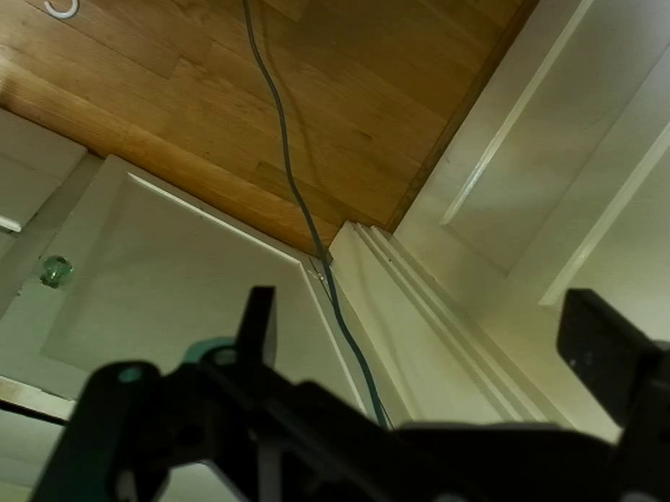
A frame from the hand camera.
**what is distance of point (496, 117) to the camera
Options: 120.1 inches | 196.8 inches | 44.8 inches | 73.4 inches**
44.8 inches

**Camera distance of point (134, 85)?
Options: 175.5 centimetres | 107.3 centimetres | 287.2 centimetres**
107.3 centimetres

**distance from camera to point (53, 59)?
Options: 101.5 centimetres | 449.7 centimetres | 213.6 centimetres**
101.5 centimetres

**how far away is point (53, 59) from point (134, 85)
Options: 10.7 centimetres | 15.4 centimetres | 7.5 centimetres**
15.4 centimetres

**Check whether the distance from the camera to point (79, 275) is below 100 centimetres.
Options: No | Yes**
Yes

